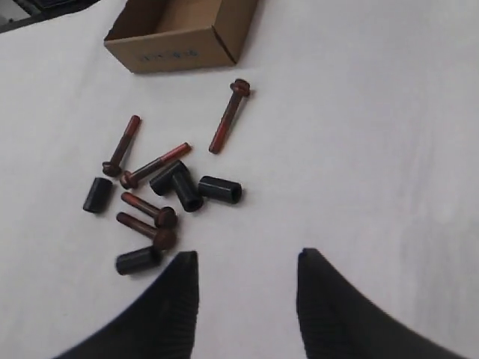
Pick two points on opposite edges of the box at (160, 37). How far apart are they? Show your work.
Real span: about 14.8 cm
Edge pixels: (106, 37), (246, 37)
Span in the image = 246 - 106 = 140 px
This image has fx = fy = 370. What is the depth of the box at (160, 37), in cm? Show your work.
Depth = focal length * real span / span in the image = 370 * 14.8 / 140 = 39.1 cm
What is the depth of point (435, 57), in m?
0.28
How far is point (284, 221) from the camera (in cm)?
26.6
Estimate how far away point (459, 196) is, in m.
0.23
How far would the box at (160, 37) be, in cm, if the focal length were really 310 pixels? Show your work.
Depth = focal length * real span / span in the image = 310 * 14.8 / 140 = 32.8 cm
